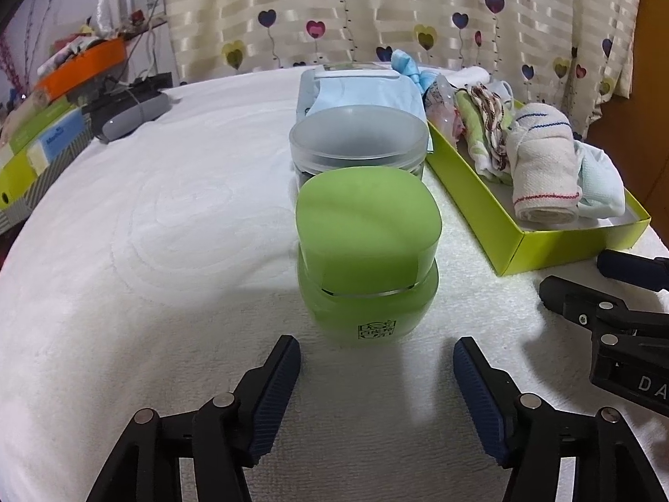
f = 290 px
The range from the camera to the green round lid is 9 centimeters.
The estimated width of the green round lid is 4 centimeters.
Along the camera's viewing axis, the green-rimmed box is 14 centimeters out.
